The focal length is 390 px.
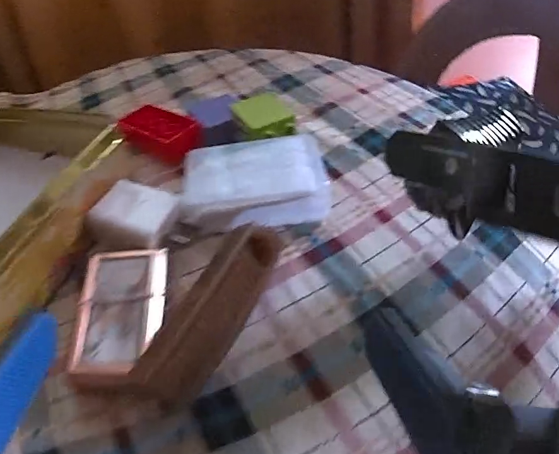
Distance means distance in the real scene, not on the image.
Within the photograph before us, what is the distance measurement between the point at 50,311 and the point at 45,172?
0.125 metres

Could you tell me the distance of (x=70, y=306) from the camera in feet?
0.590

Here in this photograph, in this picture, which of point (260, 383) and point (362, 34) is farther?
point (362, 34)

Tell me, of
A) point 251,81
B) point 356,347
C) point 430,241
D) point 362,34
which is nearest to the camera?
point 356,347

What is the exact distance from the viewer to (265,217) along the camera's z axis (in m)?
0.207

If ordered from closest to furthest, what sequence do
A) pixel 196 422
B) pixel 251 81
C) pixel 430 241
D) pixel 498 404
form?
pixel 498 404 → pixel 196 422 → pixel 430 241 → pixel 251 81

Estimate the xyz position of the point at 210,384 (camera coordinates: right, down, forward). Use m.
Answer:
(-0.027, 0.067, 0.152)

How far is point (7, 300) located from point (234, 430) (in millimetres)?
122

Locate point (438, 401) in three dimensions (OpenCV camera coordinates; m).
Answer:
(0.036, 0.038, 0.073)

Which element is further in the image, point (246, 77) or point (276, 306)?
point (246, 77)

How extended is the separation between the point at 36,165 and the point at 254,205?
0.614ft

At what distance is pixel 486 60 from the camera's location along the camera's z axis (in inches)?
24.91

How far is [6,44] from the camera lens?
45.9 cm

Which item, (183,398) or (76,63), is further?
(76,63)

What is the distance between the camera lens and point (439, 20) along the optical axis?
1.504 feet

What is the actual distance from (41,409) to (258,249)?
13.0cm

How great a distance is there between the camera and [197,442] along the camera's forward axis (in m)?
0.133

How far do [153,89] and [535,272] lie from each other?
0.339 metres

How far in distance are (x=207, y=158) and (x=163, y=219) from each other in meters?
0.049

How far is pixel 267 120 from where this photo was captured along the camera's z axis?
0.236 meters

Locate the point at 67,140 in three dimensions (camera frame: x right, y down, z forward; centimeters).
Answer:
(-15.3, -6.3, 24.7)

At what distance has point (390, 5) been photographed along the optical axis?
0.483 meters

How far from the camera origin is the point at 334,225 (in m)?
0.211
